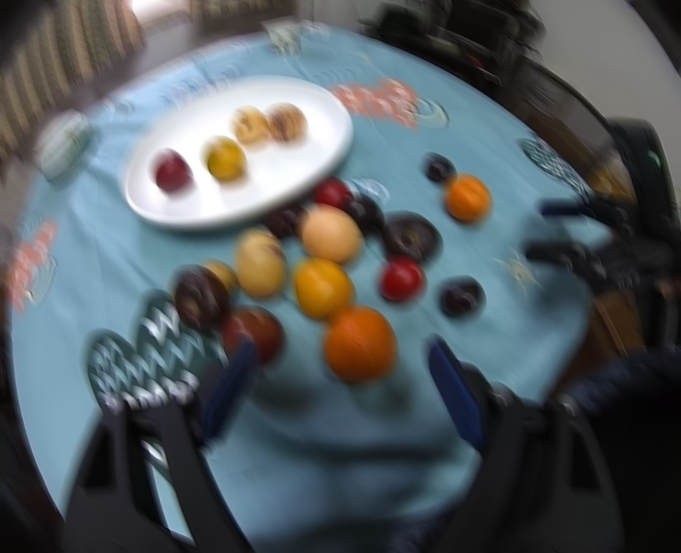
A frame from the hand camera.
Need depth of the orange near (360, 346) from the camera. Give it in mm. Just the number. 136
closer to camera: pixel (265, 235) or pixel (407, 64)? pixel (265, 235)
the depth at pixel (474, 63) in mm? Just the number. 712
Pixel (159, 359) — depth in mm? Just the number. 151
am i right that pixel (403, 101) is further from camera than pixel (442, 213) Yes
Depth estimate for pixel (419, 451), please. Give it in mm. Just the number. 137
